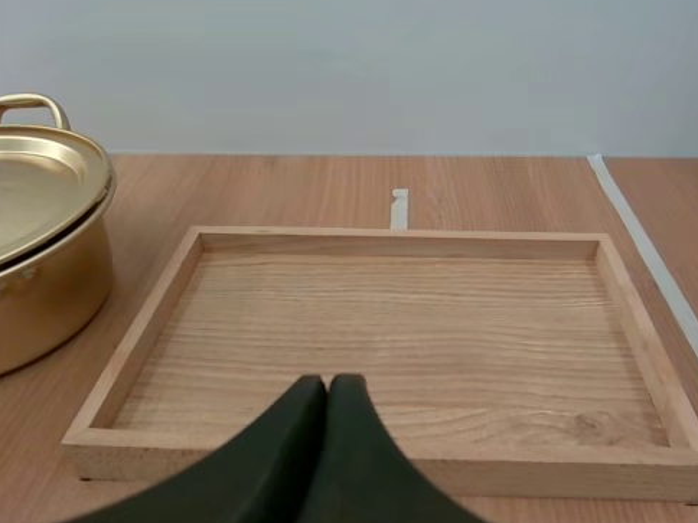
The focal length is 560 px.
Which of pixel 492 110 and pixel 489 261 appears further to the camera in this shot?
pixel 492 110

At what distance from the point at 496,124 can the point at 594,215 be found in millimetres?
115

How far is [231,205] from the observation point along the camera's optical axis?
425 mm

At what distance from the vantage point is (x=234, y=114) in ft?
1.54

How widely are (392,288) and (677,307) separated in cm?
16.4

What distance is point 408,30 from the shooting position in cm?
41.3

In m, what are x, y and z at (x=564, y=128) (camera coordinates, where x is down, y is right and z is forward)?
(-0.110, 0.178, 0.447)

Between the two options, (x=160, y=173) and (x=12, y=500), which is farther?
(x=160, y=173)

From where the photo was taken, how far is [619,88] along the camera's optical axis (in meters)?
0.42

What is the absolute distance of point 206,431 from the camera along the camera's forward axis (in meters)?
0.25

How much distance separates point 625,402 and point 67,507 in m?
0.24

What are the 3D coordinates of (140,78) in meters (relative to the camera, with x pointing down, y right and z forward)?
(-0.148, -0.167, 0.460)

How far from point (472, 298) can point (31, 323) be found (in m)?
0.23

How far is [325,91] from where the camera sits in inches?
17.69

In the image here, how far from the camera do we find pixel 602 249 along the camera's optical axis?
0.32 m

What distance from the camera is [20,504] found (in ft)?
0.79

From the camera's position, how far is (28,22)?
441 mm

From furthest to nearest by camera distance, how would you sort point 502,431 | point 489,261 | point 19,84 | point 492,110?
point 19,84
point 492,110
point 489,261
point 502,431

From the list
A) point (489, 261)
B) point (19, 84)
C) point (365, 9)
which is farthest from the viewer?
point (19, 84)

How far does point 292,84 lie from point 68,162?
182mm

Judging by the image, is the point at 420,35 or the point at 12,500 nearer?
the point at 12,500

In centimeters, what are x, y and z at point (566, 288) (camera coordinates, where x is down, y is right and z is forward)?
(1.6, 12.5, 31.4)

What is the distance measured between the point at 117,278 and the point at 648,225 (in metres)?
0.35
